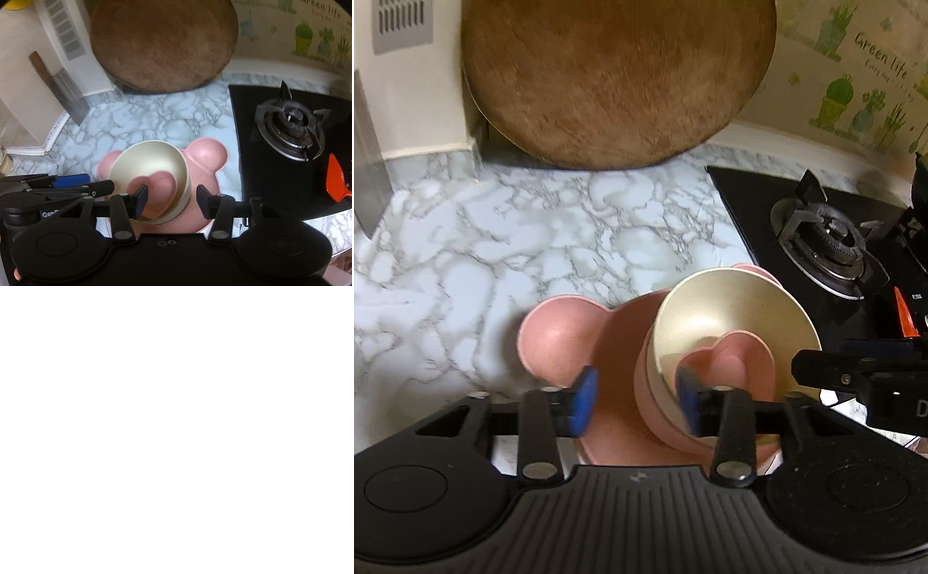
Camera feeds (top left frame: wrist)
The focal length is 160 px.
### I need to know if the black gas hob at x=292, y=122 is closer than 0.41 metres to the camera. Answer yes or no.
yes

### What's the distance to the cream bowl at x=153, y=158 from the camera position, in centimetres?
24.0 centimetres

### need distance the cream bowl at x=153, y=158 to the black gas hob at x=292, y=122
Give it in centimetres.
31.5 centimetres

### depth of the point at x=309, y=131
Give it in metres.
0.254 metres

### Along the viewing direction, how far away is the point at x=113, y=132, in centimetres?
44.1 centimetres

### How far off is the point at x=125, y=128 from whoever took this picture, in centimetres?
44.1 centimetres

